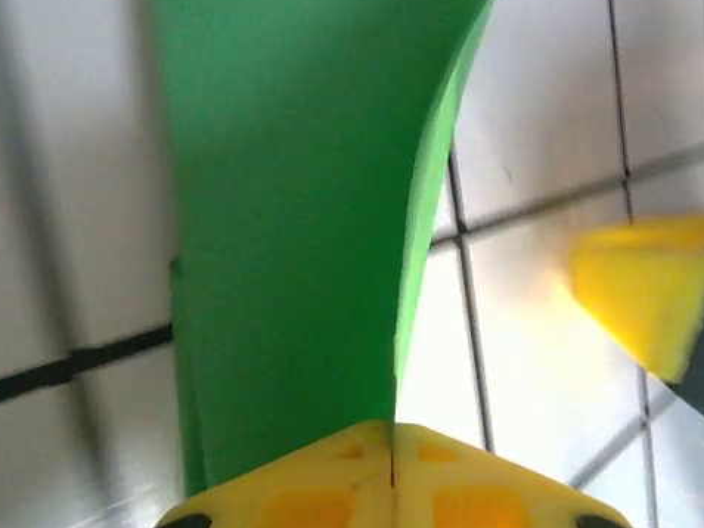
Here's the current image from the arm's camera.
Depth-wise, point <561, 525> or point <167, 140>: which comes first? Point <561, 525>, by the look of it.
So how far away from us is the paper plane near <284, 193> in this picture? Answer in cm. Estimated at 11.9 centimeters.
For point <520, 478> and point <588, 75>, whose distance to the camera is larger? I think point <588, 75>.
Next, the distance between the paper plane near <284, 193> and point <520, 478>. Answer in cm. ~7.1 centimeters
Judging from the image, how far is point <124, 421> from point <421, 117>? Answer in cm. They're about 9.3 centimeters apart.
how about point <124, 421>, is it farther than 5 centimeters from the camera yes
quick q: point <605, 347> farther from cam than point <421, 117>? yes
